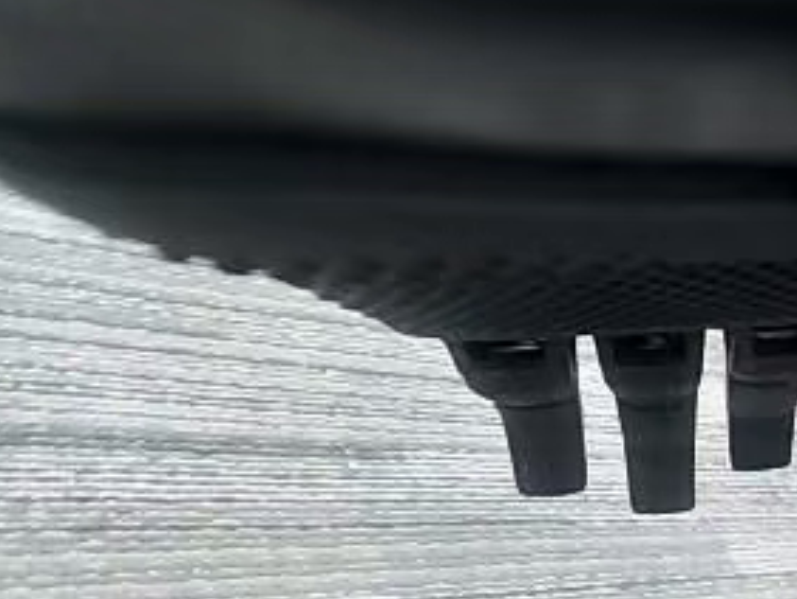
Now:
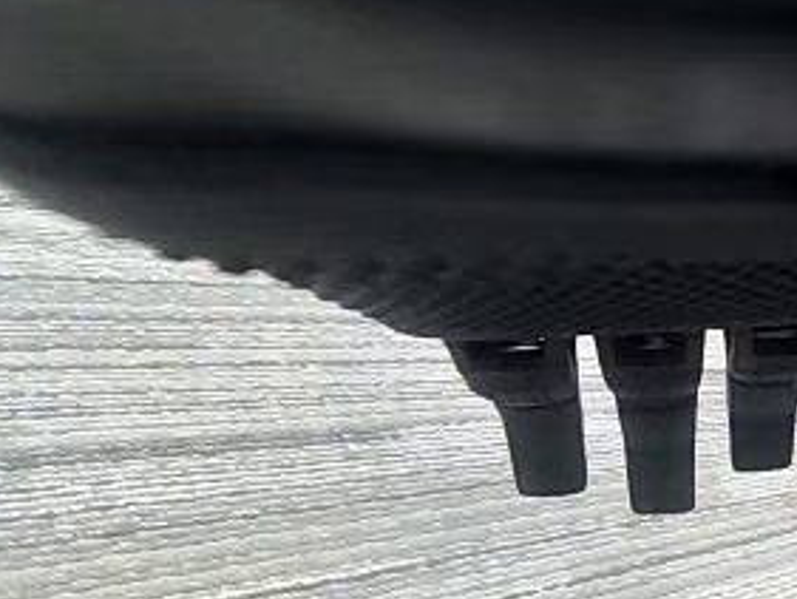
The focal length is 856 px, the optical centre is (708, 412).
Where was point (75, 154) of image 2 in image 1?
on the gripper
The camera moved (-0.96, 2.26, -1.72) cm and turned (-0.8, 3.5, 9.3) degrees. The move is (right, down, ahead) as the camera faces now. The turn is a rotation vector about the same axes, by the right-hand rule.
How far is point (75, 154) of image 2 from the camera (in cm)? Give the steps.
Same point in image 1: it moves with the camera, so can't triangulate
Depth ~ 5.7 cm
